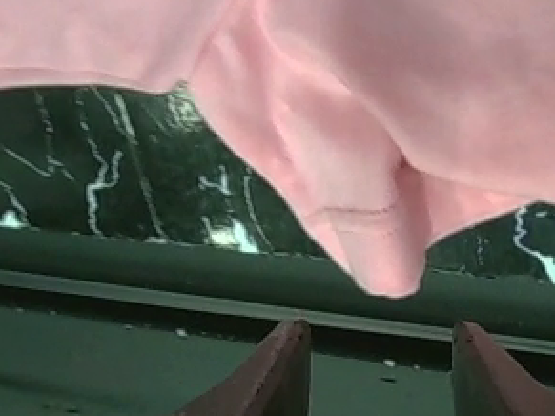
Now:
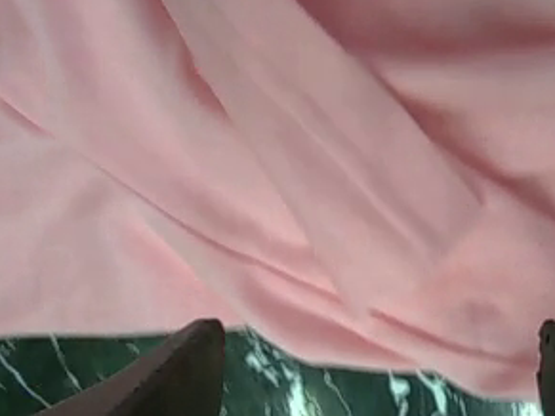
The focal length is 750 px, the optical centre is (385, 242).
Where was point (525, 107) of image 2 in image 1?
out of view
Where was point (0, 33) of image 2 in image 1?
out of view
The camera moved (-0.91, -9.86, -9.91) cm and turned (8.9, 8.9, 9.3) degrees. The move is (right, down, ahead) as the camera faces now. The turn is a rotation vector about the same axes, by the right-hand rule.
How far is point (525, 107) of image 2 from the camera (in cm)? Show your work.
In image 1: out of view, so can't triangulate
Estimated depth ≈ 20.5 cm
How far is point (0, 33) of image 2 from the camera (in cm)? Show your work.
In image 1: out of view, so can't triangulate
Estimated depth ≈ 21.1 cm
